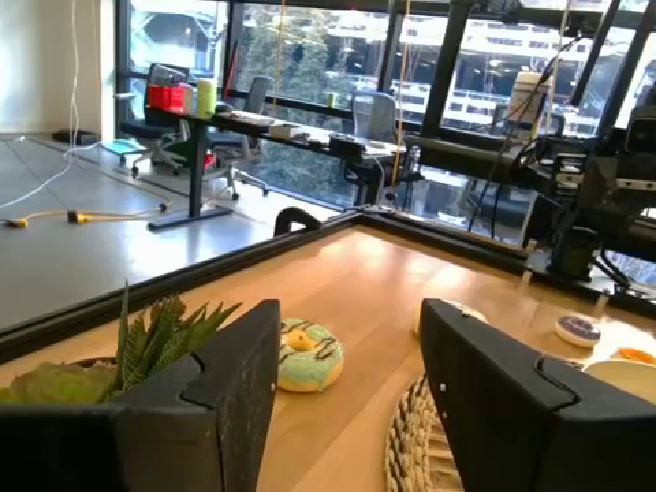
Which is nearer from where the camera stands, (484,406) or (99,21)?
(484,406)

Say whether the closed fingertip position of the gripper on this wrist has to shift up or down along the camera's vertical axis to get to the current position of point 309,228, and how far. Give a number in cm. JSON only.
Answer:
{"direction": "up", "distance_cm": 4.9}

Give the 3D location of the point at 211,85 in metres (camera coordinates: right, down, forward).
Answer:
(-0.700, -0.959, 2.621)

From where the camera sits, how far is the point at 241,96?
4289mm

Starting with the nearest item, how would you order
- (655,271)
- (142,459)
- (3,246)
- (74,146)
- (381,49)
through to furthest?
(142,459) → (655,271) → (3,246) → (381,49) → (74,146)

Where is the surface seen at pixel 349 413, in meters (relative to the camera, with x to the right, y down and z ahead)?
(0.017, 0.135, 0.356)

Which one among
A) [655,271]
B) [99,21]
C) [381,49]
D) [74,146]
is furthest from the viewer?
[74,146]

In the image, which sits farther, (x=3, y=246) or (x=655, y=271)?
(x=3, y=246)

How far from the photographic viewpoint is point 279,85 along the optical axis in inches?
161.66

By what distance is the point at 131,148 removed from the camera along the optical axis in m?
4.59

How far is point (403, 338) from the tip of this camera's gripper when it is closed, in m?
0.39

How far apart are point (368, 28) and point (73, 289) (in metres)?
3.00

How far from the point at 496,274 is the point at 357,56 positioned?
341.9 cm

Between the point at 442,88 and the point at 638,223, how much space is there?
0.56 m

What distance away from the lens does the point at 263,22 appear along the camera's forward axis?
4.05m

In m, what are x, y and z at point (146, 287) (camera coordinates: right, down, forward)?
(-0.193, 0.044, 0.461)

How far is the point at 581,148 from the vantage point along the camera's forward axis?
70.2 cm

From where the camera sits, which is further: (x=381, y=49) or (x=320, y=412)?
(x=381, y=49)

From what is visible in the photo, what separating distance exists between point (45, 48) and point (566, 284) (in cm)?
508.2

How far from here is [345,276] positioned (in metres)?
0.62

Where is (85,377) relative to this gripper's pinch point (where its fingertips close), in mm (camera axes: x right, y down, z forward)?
(-137, 51, 123)

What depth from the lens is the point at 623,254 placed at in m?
1.00

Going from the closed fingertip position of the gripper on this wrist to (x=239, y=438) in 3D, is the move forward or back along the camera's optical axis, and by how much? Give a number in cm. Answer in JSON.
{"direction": "back", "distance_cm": 4.1}

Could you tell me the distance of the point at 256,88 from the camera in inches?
163.60

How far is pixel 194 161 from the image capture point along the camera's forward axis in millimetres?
3332

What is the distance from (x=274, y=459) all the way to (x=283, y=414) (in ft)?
0.15

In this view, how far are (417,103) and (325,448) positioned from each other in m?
3.56
